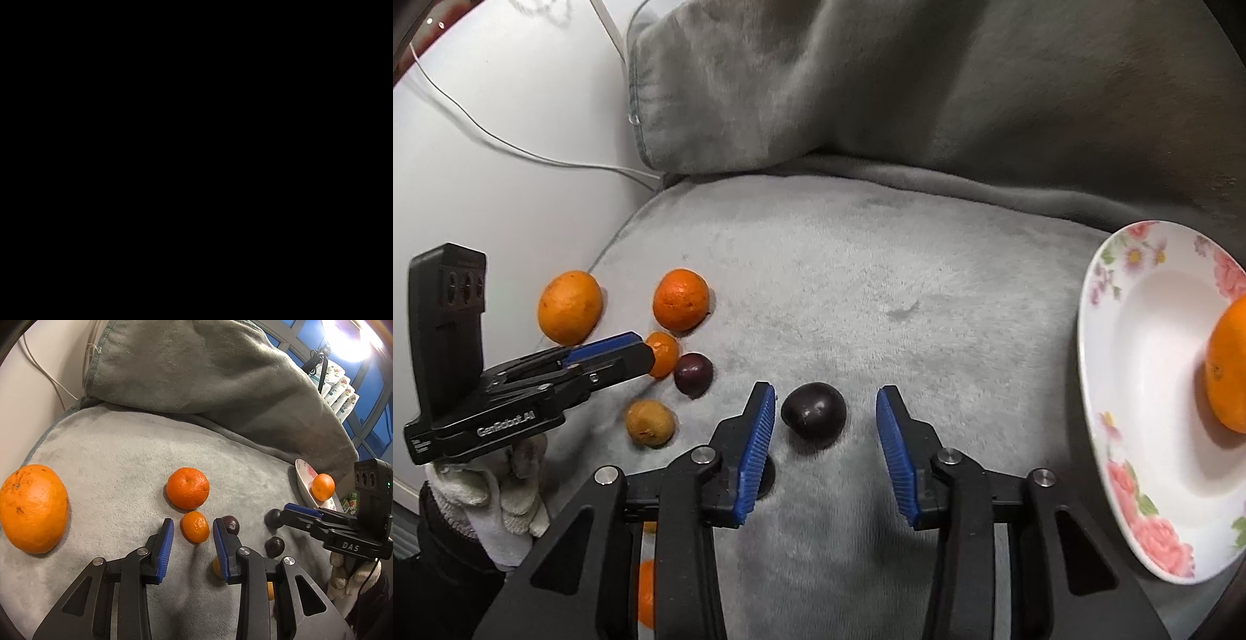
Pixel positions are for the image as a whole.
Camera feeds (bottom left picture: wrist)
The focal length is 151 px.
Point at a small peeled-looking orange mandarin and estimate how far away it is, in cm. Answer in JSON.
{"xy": [195, 526], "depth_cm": 12.3}
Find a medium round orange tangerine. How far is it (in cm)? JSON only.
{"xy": [188, 488], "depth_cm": 13.1}
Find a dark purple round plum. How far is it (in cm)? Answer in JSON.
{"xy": [231, 524], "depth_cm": 13.7}
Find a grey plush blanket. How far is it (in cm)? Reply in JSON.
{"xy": [128, 468], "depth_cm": 14.7}
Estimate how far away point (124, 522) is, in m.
0.114
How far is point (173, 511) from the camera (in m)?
0.139
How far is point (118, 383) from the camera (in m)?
0.160
